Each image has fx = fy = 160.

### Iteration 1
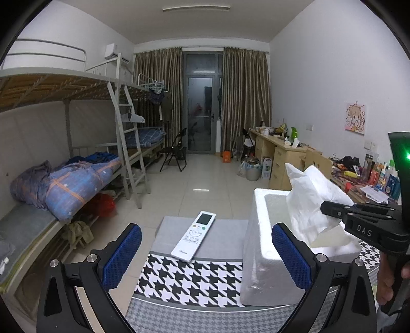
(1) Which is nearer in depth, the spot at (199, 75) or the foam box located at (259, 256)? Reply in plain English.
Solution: The foam box located at (259, 256) is nearer the lens.

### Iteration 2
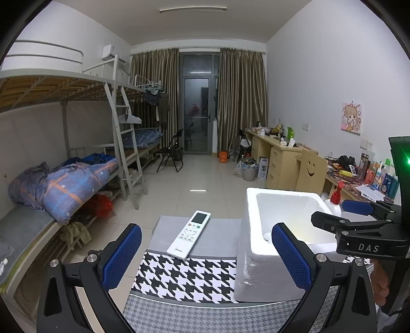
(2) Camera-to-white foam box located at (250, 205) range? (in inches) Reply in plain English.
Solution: Close to 10.4 inches.
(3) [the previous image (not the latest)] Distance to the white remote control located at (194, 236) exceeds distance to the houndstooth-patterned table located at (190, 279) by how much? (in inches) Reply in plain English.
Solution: About 4.0 inches further away.
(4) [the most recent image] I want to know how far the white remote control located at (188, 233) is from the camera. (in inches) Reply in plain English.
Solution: It's 15.4 inches away.
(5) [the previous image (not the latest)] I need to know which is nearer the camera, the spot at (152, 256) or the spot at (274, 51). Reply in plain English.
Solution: The spot at (152, 256), it seems.
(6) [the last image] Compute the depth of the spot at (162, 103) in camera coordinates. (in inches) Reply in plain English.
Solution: I'd estimate 118.2 inches.
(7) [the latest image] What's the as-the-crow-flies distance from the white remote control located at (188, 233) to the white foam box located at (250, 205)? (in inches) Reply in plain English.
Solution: Just about 7.9 inches.
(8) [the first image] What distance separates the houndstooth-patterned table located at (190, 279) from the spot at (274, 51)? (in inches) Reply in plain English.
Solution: That's roughly 165.1 inches.
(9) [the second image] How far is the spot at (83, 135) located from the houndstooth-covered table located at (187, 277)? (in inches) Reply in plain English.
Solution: Estimated: 108.3 inches.
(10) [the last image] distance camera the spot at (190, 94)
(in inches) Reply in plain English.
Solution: 135.7 inches from the camera.
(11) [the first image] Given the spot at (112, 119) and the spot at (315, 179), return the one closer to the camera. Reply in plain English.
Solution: The spot at (315, 179) is closest.
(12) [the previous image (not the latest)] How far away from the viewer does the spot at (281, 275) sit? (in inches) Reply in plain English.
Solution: Maybe 6.4 inches.
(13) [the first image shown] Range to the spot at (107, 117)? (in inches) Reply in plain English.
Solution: 97.7 inches from the camera.
